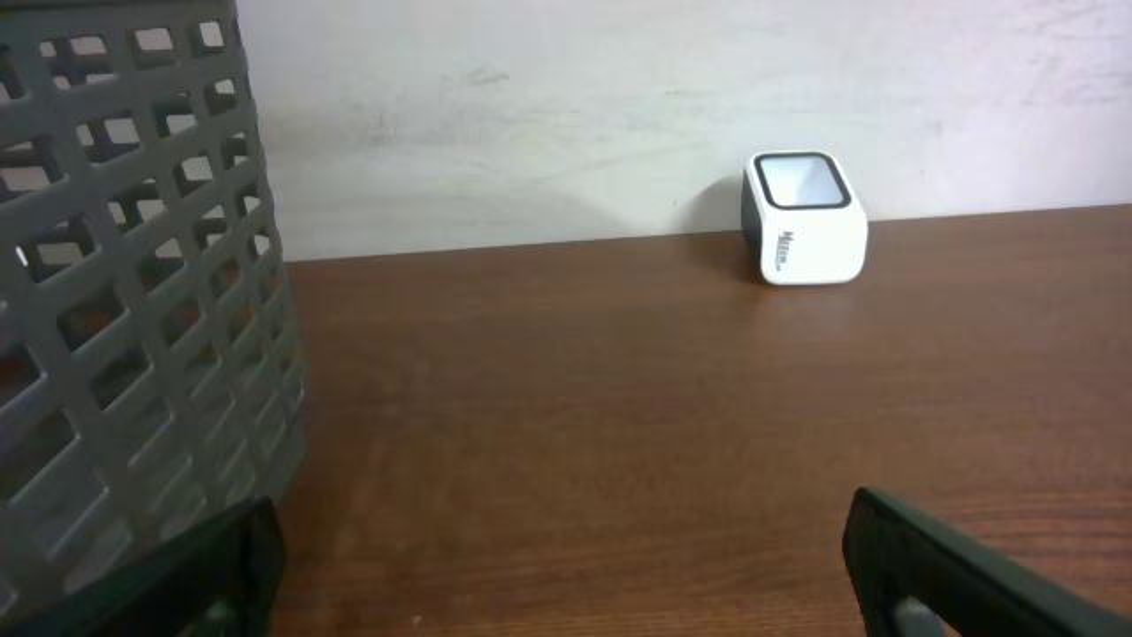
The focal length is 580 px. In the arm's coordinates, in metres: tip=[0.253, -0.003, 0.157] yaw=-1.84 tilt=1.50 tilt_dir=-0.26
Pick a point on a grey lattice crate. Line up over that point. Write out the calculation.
Grey lattice crate: at (154, 368)
Spot straight below the gripper: below the image
Error right in the image ≈ -0.161 m
Error up in the image ≈ 0.112 m
Image right, in the arm's axes = (cos(yaw), sin(yaw)) = (cos(-1.84), sin(-1.84)) = (-0.266, -0.964)
Image up, in the arm's axes = (-sin(yaw), cos(yaw)) = (0.964, -0.266)
Move = error right · image right + error up · image up = -0.161 · (-0.266, -0.964) + 0.112 · (0.964, -0.266) = (0.151, 0.125) m
Goal = tip + move = (0.253, -0.003) + (0.151, 0.125) = (0.404, 0.122) m
Length of the move = √(0.151² + 0.125²) = 0.196 m
Lined up already (within 0.02 m)? 0.196 ≥ 0.02, so no
